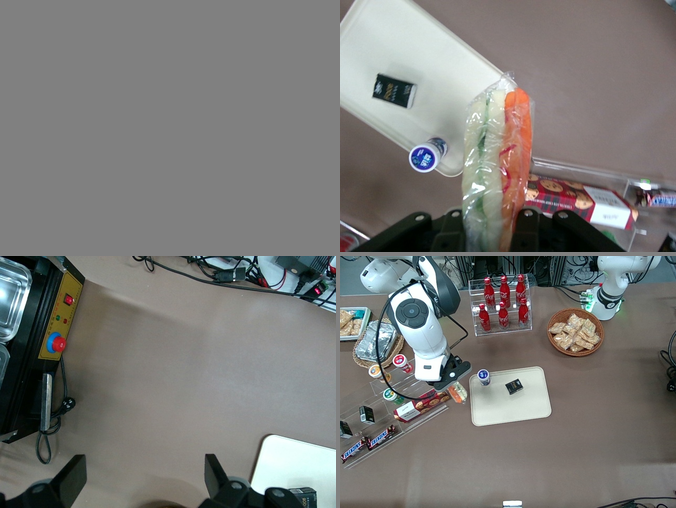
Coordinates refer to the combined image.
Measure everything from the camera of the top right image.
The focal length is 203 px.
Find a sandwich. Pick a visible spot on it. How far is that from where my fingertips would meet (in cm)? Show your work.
Where the fingertips would meet: at (497, 195), depth ≈ 15.5 cm
Sandwich: at (496, 173), depth ≈ 10.9 cm
Forward = object depth - fingertip depth = 10.9 - 15.5 = -4.6 cm
Right of the fingertips ≈ 0.2 cm
Down from the fingertips ≈ -2.8 cm
Total distance = sqrt(forward^2 + right^2 + down^2) = sqrt((-4.6)^2 + 0.2^2 + (-2.8)^2) = 5.4 cm
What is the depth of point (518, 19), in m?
0.435
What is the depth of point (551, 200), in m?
0.377
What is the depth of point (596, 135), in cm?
48.2
